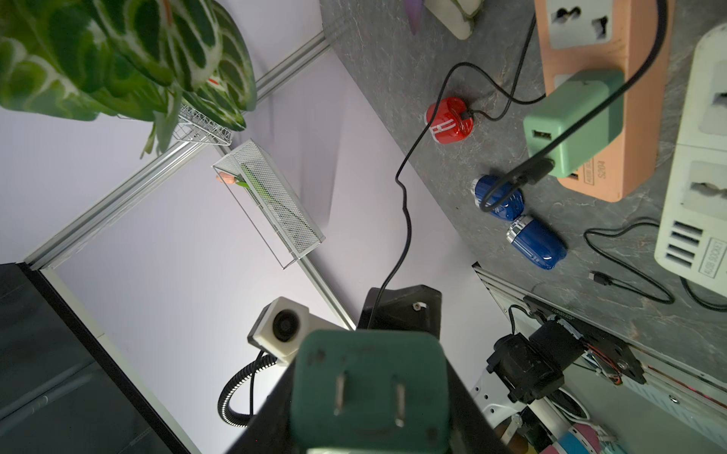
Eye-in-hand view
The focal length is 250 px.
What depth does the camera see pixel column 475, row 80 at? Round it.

28 cm.

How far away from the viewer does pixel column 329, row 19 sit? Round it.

55 cm.

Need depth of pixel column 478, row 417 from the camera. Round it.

7 cm.

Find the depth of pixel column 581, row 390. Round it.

59 cm.

